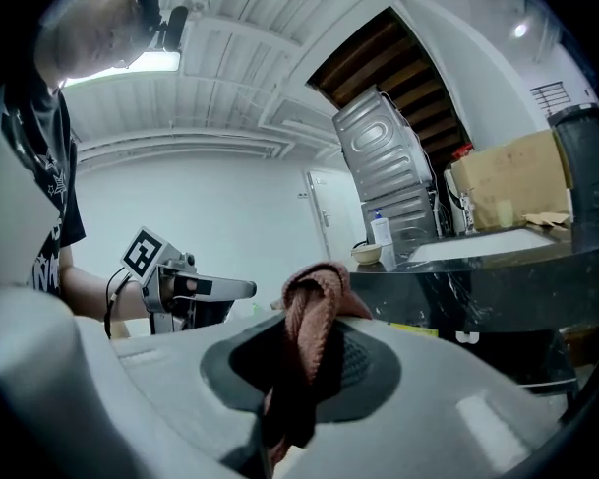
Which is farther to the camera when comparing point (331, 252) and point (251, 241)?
point (331, 252)

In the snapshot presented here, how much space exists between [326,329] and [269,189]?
2.511 metres

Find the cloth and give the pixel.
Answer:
(312, 314)

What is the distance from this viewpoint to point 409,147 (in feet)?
2.503

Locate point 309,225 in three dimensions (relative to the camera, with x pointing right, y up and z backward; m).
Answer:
(0.181, 0.254, -2.712)

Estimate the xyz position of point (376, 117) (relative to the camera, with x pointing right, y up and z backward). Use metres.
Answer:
(0.568, 0.902, -0.839)

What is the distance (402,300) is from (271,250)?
2.059 m

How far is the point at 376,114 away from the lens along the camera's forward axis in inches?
32.74

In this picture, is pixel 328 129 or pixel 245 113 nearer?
pixel 245 113

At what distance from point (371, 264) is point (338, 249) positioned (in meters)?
2.602

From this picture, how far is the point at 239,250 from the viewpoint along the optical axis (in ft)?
6.537

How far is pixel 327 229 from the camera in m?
2.886

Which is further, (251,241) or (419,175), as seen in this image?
(251,241)

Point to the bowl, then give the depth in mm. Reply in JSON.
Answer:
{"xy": [367, 253], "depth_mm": 454}

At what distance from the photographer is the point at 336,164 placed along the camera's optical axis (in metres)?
3.361

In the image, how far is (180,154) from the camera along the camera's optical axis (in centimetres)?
162.9

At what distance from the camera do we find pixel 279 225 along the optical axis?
2390mm

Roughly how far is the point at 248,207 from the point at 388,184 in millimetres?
1858

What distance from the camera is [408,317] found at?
0.987ft
